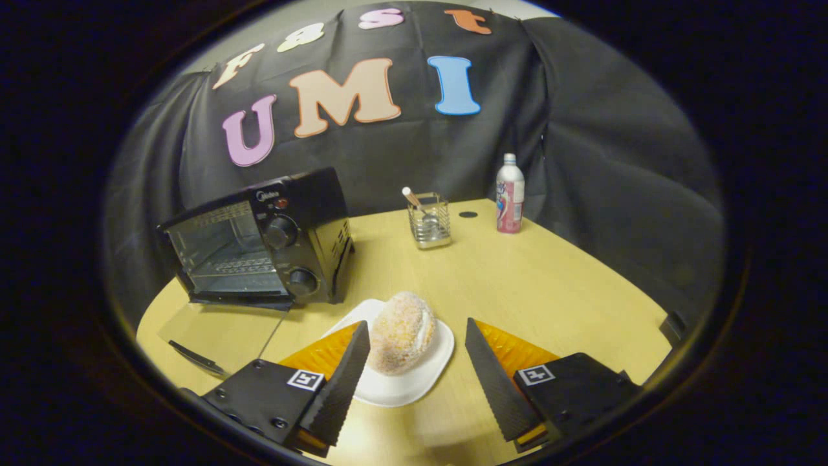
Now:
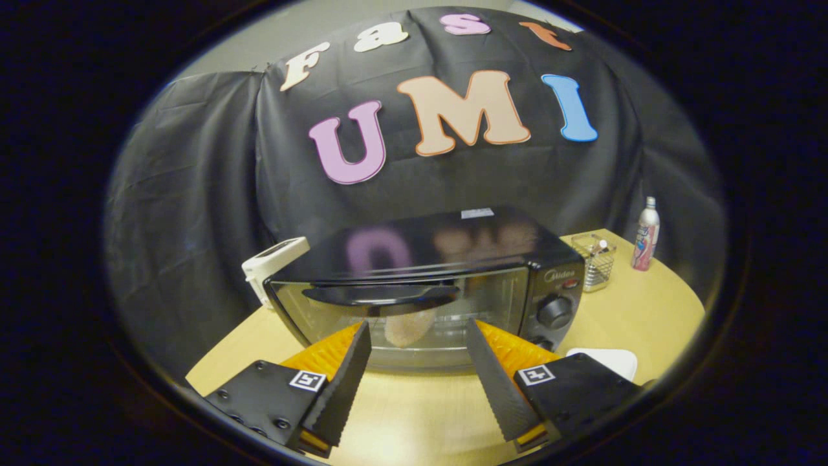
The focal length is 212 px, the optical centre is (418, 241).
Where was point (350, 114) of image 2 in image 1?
[253, 107]
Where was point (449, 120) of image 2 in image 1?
[325, 105]
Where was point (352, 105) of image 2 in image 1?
[256, 99]
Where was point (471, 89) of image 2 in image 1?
[350, 77]
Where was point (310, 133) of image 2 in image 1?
[223, 125]
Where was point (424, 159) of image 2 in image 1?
[303, 140]
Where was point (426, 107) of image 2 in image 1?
[308, 96]
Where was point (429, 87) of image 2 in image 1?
[315, 79]
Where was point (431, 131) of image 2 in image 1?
[309, 116]
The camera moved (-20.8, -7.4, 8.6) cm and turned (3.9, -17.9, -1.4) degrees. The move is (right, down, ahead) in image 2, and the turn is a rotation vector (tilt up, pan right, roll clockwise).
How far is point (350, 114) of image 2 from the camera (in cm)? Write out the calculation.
Same point in image 1: (253, 107)
Lens distortion: too large to triangulate
Depth ≈ 56.0 cm
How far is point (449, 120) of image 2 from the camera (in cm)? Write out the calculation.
Same point in image 1: (325, 105)
Lens distortion: too large to triangulate
Depth ≈ 52.7 cm
